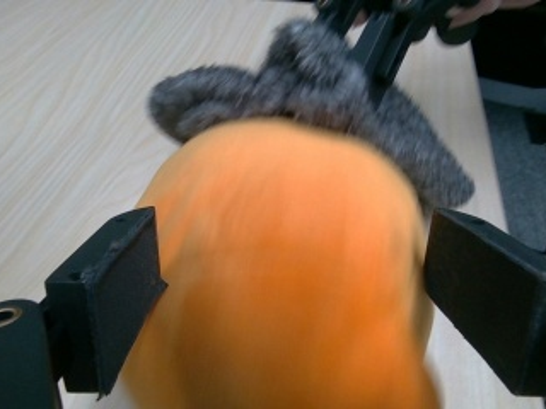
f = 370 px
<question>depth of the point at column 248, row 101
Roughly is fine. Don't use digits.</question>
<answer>fourteen centimetres</answer>
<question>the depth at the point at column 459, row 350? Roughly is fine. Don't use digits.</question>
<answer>nineteen centimetres</answer>
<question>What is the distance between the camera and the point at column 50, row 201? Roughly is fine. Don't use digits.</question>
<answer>twenty-four centimetres</answer>
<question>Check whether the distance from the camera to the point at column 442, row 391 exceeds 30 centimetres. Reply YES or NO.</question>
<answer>NO</answer>
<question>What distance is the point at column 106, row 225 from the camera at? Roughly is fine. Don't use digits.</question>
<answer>eight centimetres</answer>
